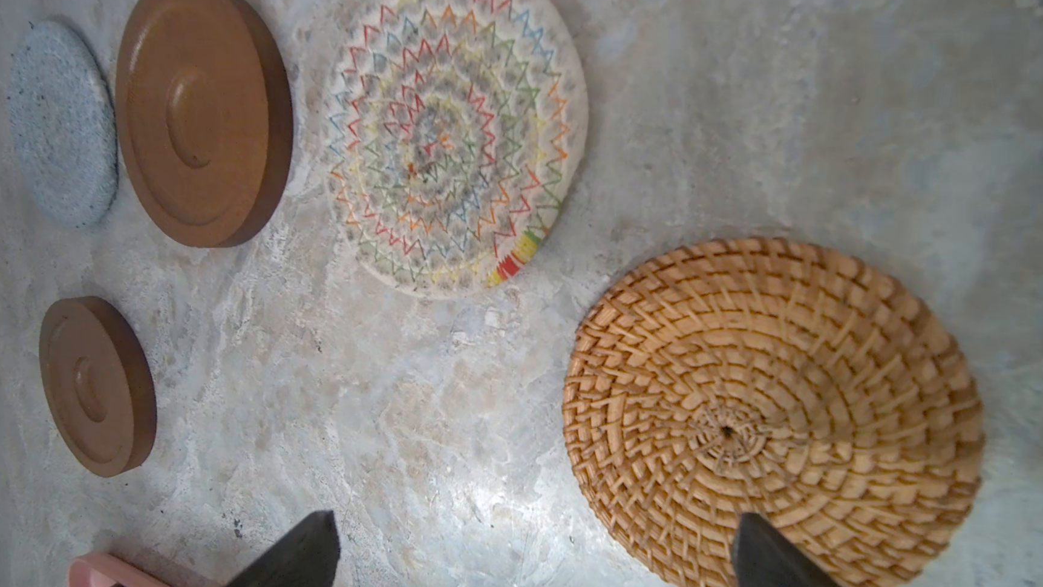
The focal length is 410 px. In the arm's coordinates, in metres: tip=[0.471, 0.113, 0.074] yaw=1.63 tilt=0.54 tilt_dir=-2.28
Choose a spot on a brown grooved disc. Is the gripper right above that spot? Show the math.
Brown grooved disc: at (769, 383)
Where the gripper would land: (577, 448)
Gap right in the image ≈ 0.056 m
Gap up in the image ≈ 0.028 m
Image right, in the arm's axes = (cos(yaw), sin(yaw)) = (cos(1.63), sin(1.63)) = (-0.059, 0.998)
Image up, in the arm's axes = (-sin(yaw), cos(yaw)) = (-0.998, -0.059)
Move = gap right * image right + gap up * image up = 0.056 * (-0.059, 0.998) + 0.028 * (-0.998, -0.059) = (-0.031, 0.054) m
New position = tip + move = (0.471, 0.113) + (-0.031, 0.054) = (0.440, 0.167) m
Length of the move = sqrt((-0.031)^2 + 0.054^2) = 0.062 m
Lined up (within 0.02 m)? 0.062 >= 0.02, so no
